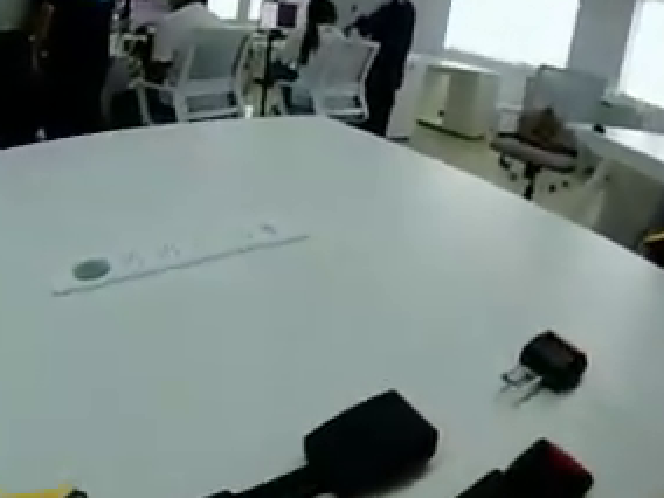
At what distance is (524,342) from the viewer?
44.3 cm

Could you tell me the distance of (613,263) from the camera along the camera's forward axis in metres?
0.663

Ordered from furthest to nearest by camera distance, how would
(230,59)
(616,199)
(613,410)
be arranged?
(230,59) > (616,199) > (613,410)

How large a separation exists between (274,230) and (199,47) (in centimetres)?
243.5

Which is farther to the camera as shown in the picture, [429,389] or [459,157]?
[459,157]

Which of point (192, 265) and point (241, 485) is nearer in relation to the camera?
point (241, 485)

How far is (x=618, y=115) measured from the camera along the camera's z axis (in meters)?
3.908

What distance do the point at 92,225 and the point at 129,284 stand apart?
0.156 metres

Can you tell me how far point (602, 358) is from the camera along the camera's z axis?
42.7 cm

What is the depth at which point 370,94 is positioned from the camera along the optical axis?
12.988 feet

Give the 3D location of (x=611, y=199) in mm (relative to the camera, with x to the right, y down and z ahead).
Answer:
(1410, -263, 2218)

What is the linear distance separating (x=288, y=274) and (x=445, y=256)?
0.679ft

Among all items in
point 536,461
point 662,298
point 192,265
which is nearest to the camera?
point 536,461

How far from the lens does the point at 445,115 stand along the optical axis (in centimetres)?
482.9

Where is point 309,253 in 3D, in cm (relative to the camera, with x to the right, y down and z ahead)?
(-2.5, 0.5, 55.9)

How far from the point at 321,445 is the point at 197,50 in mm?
2783

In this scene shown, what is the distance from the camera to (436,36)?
614.6cm

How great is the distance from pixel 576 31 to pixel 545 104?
2.807m

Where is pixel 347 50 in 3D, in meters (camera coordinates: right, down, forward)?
(0.100, -1.484, 3.485)

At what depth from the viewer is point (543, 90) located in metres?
2.957

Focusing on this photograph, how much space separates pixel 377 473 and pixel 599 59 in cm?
577.0

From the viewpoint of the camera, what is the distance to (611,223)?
2239mm
